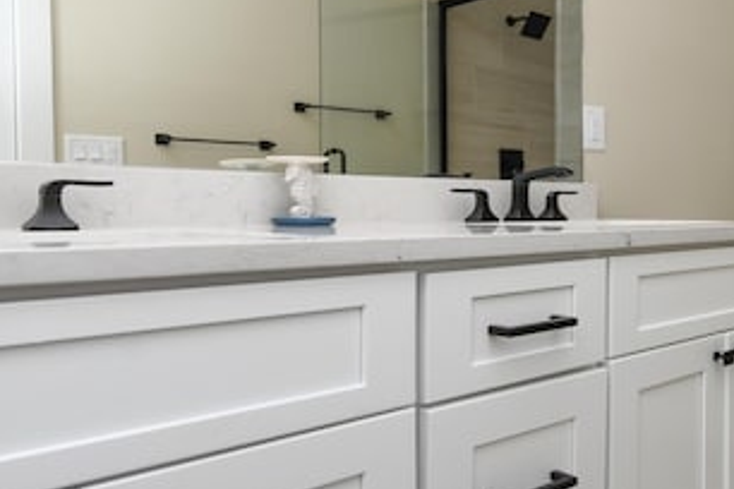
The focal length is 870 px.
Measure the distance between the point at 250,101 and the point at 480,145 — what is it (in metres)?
0.60

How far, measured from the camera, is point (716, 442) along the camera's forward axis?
1422 millimetres

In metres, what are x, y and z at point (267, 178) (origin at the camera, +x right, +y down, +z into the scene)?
(-0.16, -0.11, 1.51)

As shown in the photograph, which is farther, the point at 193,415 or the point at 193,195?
the point at 193,195

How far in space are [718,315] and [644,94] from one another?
100cm

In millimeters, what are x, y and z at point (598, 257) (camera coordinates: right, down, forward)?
(333, 19, 1224)

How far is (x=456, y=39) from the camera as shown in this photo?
6.03ft

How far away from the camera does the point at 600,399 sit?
121cm

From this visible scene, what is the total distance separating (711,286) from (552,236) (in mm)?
474

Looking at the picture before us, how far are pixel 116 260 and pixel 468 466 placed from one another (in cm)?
49

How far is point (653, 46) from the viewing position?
2322 millimetres

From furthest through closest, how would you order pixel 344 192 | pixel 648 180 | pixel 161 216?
1. pixel 648 180
2. pixel 344 192
3. pixel 161 216

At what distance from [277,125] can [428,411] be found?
0.72m

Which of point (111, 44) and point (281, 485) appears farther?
point (111, 44)

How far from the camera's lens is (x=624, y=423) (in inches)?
49.0

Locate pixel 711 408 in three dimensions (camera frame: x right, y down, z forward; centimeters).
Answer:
(59, 28, 142)

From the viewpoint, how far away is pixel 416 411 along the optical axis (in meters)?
0.97

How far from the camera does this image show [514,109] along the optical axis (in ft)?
6.51

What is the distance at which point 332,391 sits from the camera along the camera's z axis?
895mm

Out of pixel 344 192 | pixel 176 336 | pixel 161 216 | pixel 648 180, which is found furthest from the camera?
pixel 648 180

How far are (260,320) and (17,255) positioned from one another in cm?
23

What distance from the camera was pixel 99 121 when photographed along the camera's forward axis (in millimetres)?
1354

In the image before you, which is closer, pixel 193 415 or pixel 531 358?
pixel 193 415
